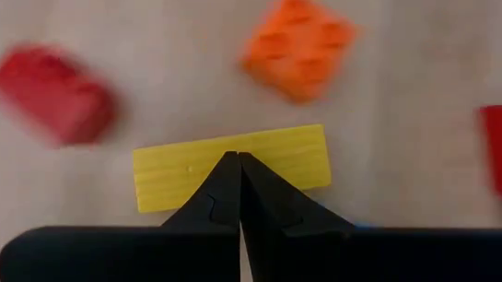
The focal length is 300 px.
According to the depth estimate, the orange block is 10.9 cm from the camera.
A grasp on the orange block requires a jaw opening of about 3.2 cm.
